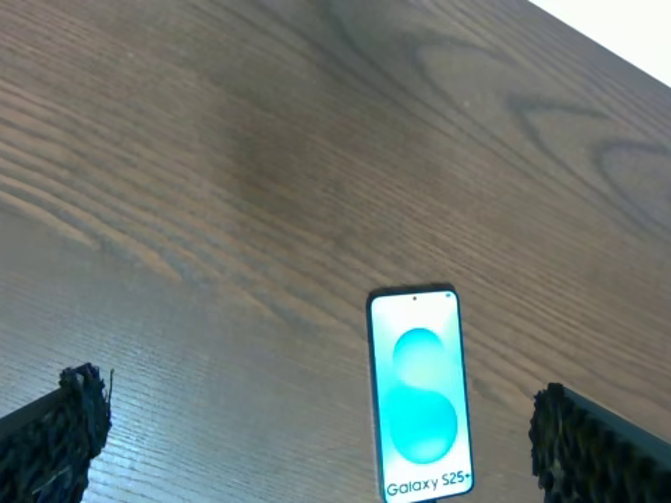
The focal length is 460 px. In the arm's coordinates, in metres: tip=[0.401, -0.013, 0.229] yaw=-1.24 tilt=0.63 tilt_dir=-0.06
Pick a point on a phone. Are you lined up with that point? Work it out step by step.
Phone: at (417, 343)
Where the gripper would land if lowered straight down: (227, 338)
Gap right in the image ≈ 0.143 m
Gap up in the image ≈ -0.004 m
Image right, in the arm's axes = (cos(yaw), sin(yaw)) = (cos(-1.24), sin(-1.24)) = (0.325, -0.946)
Image up, in the arm's axes = (-sin(yaw), cos(yaw)) = (0.946, 0.325)
Move = gap right × image right + gap up × image up = 0.143 × (0.325, -0.946) + (-0.004) × (0.946, 0.325) = (0.043, -0.137) m
Goal = tip + move = (0.401, -0.013) + (0.043, -0.137) = (0.444, -0.150) m
Length of the move = √(0.043² + (-0.137)²) = 0.144 m
Lined up (within 0.02 m)? 0.144 ≥ 0.02, so no
